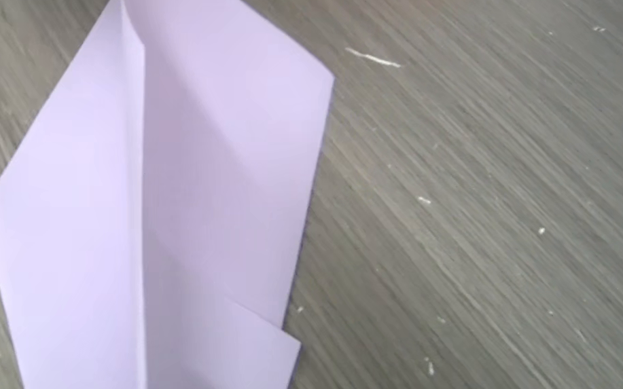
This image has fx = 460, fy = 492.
Estimate the distance that separates pixel column 274, row 88 and the table at column 515, row 174.
Best guess: 9.5 cm.
what is the distance from camera to the table at column 515, row 174 minus the distance to pixel column 517, row 332
Depth difference is 3.2 cm.
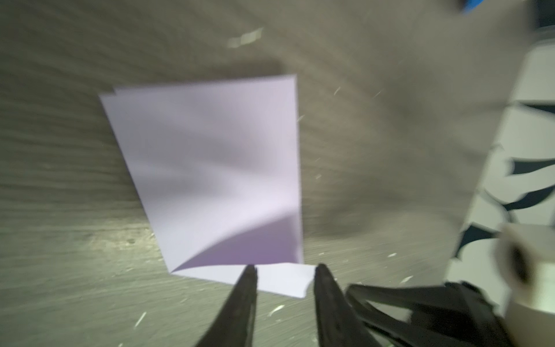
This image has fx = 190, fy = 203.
Estimate the distance that separates pixel column 370, row 145 and the plane at column 210, row 168.
Best guess: 16.2 cm.
what is the distance from camera to the plane at column 210, row 168 minus the distance to pixel column 89, row 41
Depth difference is 4.0 cm.
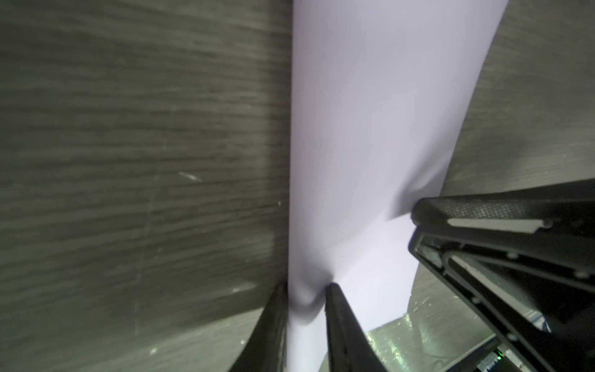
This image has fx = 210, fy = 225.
Estimate the distance that separates pixel column 496, row 245 and pixel column 403, row 303.
Best guess: 9.7 cm.
what is the distance from camera to pixel column 530, row 21 minus the distance to pixel column 136, row 47
Depth difference is 4.5 cm.
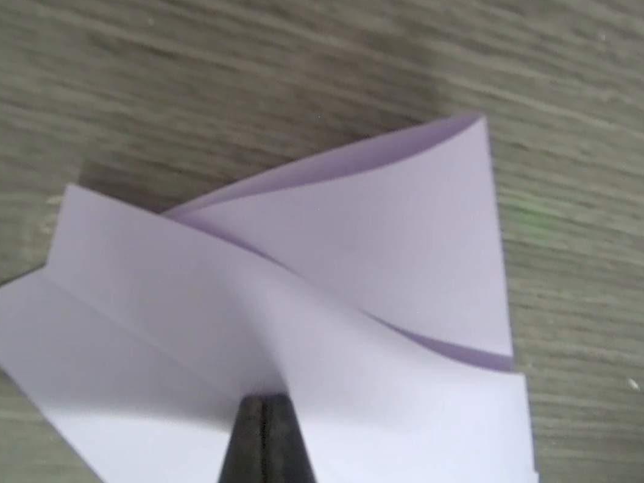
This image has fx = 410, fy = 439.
Estimate the distance that separates pixel column 401, row 335 and the paper at column 370, row 246.
Best guess: 2.4 cm.
